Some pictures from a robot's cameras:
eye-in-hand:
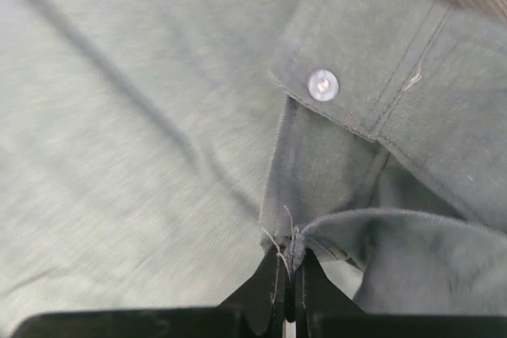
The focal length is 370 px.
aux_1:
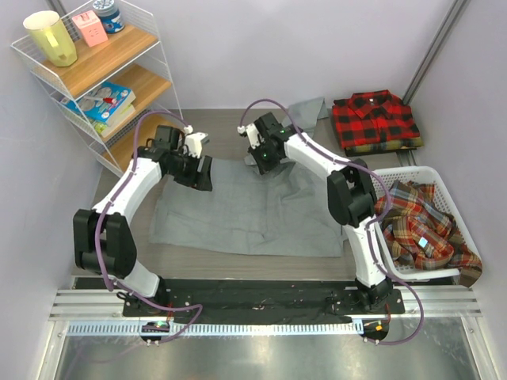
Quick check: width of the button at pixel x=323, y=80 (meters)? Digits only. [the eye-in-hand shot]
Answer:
0.012
